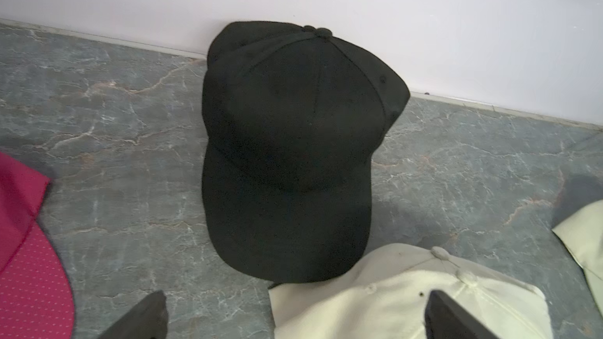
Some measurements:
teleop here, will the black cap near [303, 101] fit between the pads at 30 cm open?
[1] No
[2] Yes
[2] Yes
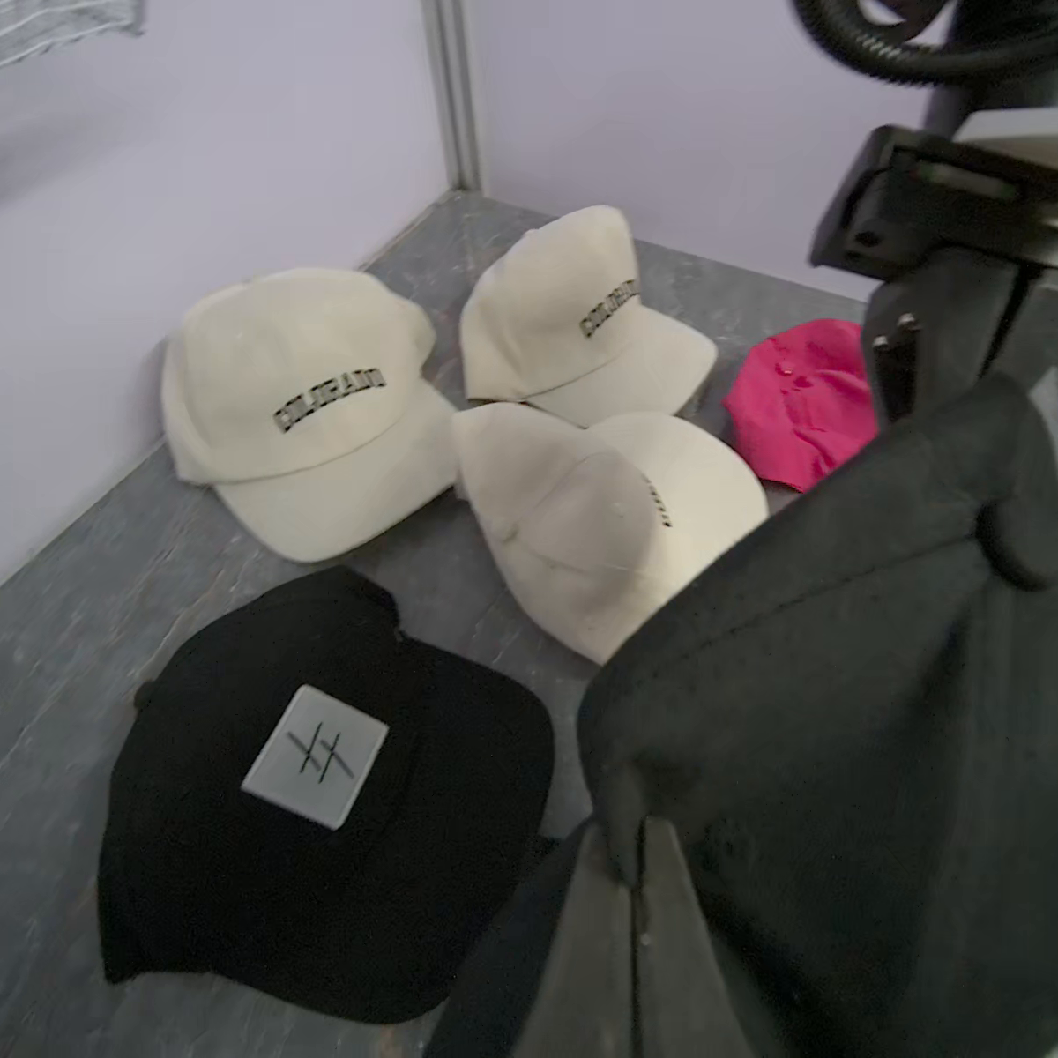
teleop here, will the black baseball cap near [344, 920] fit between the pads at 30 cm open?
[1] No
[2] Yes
[2] Yes
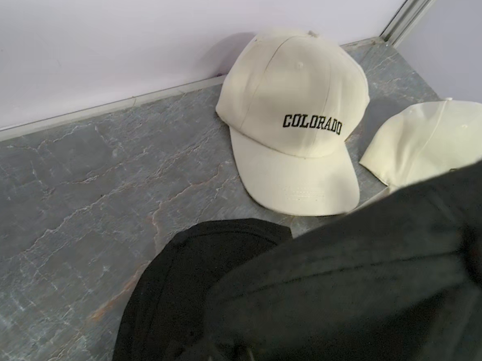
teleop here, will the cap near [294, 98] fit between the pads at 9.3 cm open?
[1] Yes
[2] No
[2] No
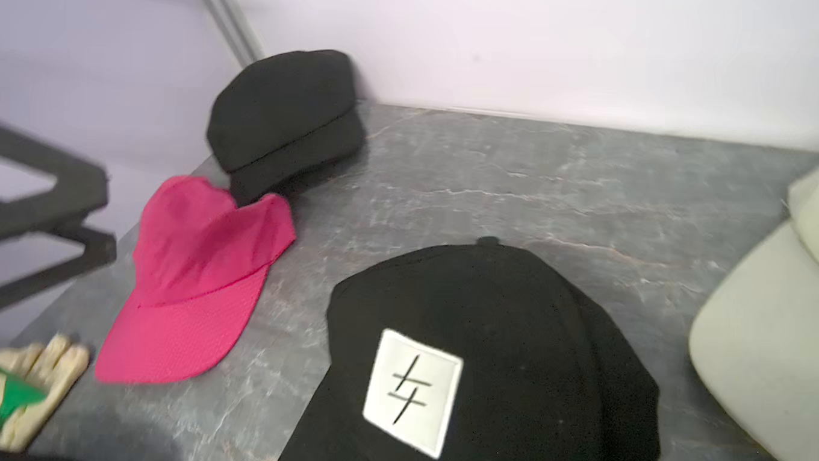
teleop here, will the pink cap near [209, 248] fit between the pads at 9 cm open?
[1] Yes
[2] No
[2] No
